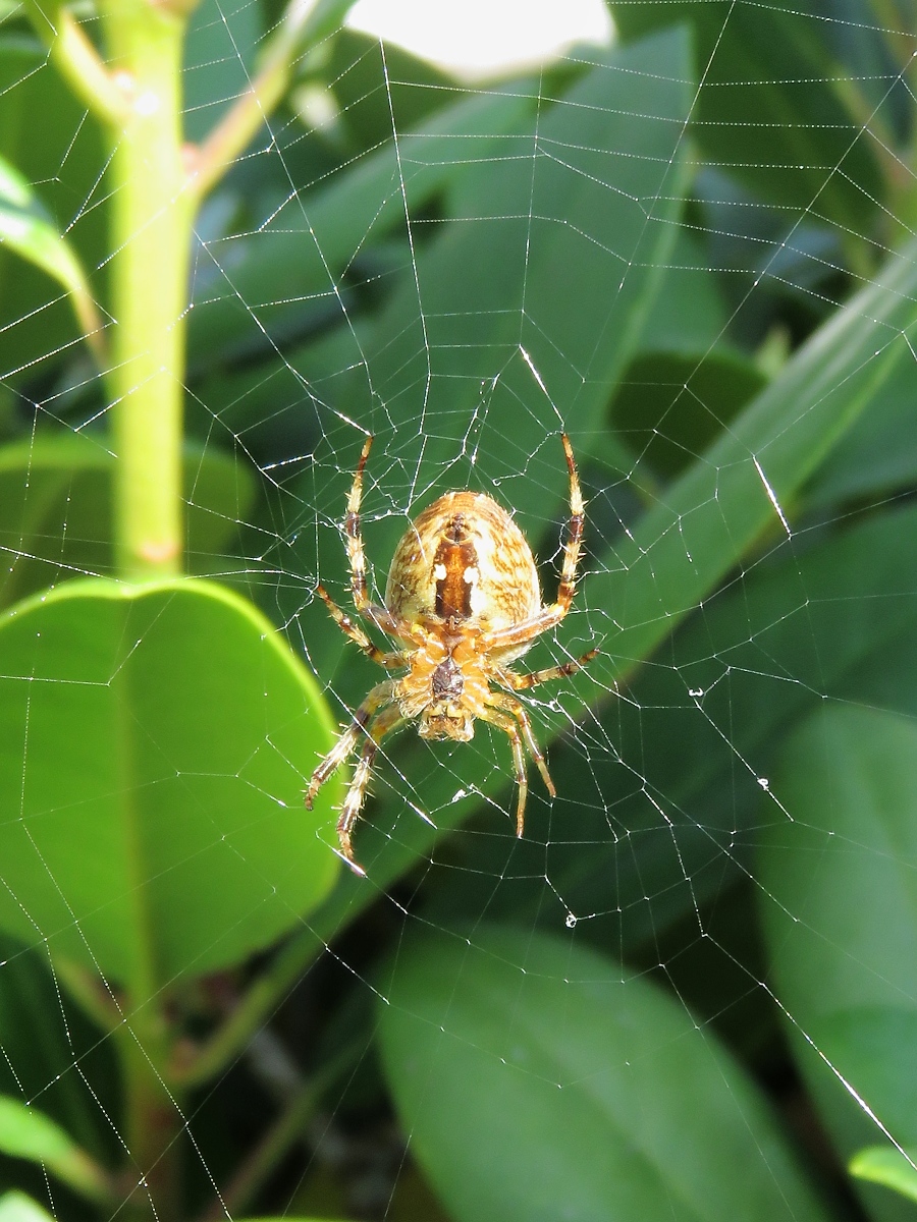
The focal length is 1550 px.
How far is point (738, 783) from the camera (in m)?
0.12
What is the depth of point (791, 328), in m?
0.14
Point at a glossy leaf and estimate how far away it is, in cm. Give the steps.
Pixel: (519, 310)
Endpoints: (323, 656), (680, 36)
Span in pixels = √((680 - 323)² + (656 - 36)²) = 715 px
True span ≈ 5.5 cm
Depth = focal length × true span / span in pixels = 1550 × 5.5 / 715 = 11.9 cm
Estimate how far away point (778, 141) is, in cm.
13.1
